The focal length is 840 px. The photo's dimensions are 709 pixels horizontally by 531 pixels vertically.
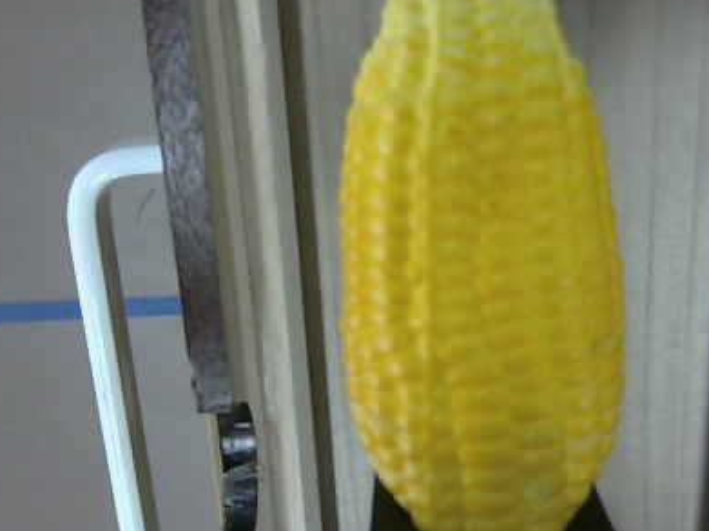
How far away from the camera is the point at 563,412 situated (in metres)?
0.114

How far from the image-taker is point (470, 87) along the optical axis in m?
0.107

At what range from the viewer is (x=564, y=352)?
11.2 cm

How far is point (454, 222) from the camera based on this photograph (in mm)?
109

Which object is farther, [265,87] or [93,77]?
[93,77]

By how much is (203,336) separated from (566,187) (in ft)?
0.339

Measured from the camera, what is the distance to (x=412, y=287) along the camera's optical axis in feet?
0.364

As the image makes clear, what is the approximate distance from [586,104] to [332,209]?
0.092 metres

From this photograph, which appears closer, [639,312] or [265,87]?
[265,87]

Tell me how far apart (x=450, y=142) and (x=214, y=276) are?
87mm

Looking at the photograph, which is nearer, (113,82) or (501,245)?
(501,245)

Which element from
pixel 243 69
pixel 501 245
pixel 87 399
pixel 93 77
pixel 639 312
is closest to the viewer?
pixel 501 245

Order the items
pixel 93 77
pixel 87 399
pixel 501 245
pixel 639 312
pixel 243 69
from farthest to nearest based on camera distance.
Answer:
pixel 87 399 > pixel 93 77 > pixel 639 312 > pixel 243 69 > pixel 501 245

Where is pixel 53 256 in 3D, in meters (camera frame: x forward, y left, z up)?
(0.393, 0.136, 0.005)

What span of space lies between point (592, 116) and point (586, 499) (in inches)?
2.17

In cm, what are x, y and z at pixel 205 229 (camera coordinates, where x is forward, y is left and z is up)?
(17.8, 3.1, 0.8)

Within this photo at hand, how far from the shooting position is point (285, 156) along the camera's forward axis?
0.620ft

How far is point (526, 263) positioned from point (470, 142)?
0.018 m

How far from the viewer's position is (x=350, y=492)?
0.222m

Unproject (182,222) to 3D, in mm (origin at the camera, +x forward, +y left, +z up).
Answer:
(179, 36, 9)

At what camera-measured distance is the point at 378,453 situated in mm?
120

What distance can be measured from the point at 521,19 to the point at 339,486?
0.147 m

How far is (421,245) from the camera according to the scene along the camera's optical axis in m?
0.109
